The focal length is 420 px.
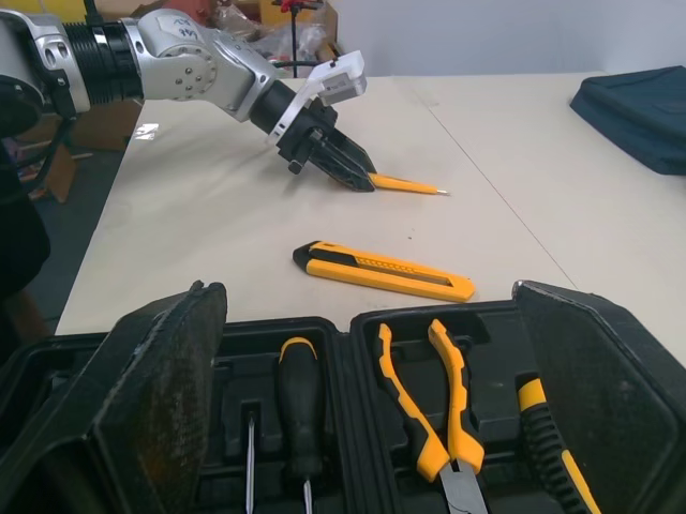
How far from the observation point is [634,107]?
51.0 centimetres

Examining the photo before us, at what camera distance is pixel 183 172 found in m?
0.43

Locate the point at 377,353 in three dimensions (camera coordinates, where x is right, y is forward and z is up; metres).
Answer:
(0.021, 0.251, -0.057)

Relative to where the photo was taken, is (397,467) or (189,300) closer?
(189,300)

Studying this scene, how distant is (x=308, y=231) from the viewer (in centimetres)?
36.8

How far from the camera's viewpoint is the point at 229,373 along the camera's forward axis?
0.25 meters

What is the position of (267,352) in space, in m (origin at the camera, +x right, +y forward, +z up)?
(-0.047, 0.262, -0.059)

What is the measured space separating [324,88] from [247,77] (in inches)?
2.68

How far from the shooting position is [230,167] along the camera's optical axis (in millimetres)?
441

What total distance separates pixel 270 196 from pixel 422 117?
0.27 metres

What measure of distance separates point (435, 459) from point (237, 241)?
0.756 ft

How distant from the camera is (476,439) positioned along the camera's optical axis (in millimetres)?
217

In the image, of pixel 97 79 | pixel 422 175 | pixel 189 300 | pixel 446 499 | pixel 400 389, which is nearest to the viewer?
pixel 189 300

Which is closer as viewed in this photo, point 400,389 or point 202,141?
point 400,389

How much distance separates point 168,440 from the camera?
0.213ft

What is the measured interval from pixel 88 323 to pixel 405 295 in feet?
0.74

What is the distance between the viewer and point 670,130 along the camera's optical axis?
464 mm

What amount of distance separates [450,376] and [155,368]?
8.26 inches

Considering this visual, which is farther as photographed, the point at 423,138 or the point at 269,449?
the point at 423,138

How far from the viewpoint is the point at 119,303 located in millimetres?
302

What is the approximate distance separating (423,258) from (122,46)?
281mm

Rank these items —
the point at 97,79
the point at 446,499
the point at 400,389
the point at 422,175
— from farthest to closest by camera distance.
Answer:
the point at 422,175, the point at 97,79, the point at 400,389, the point at 446,499

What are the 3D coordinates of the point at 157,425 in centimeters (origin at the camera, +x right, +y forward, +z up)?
(-2.7, 6.2, -2.5)
